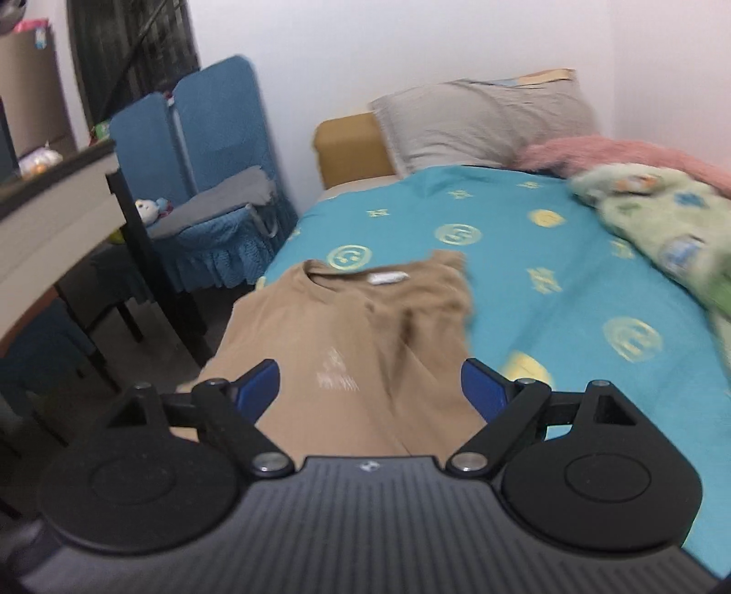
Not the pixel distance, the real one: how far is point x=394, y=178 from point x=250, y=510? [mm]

954mm.

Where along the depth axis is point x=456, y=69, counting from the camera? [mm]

921mm.

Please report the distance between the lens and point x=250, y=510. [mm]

42mm.

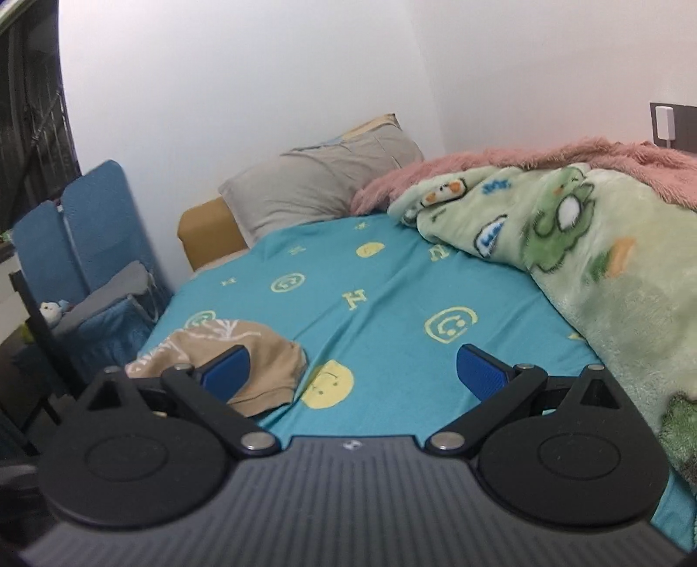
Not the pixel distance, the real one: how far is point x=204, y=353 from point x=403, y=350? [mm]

234mm.

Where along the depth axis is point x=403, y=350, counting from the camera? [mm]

390mm.

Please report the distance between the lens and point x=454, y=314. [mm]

439mm.

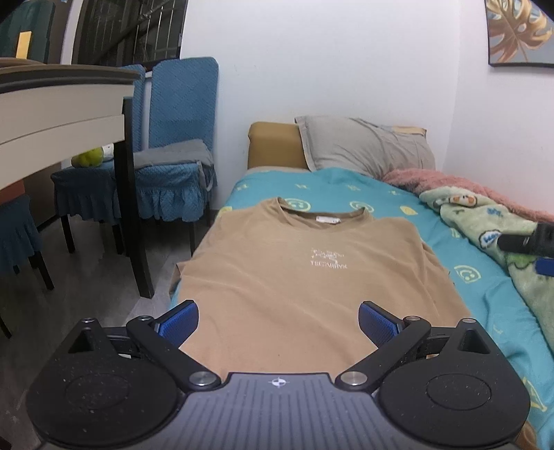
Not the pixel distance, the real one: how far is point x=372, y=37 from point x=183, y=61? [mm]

956mm.

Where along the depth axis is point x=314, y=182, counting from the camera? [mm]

877mm.

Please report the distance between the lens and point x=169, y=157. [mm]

924mm.

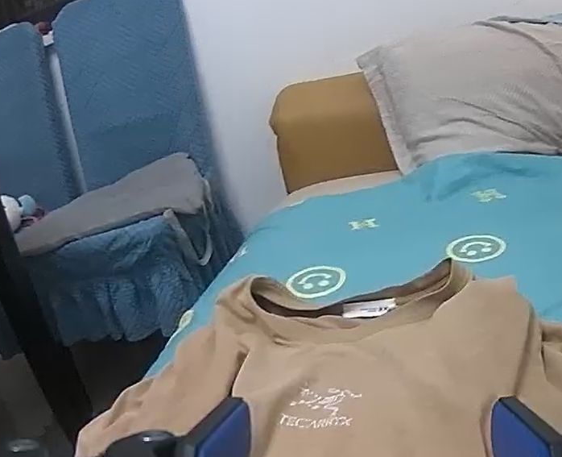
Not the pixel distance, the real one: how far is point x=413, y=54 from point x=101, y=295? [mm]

756mm.

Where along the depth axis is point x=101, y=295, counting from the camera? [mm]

1142mm.

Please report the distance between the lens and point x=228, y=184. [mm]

1456mm.

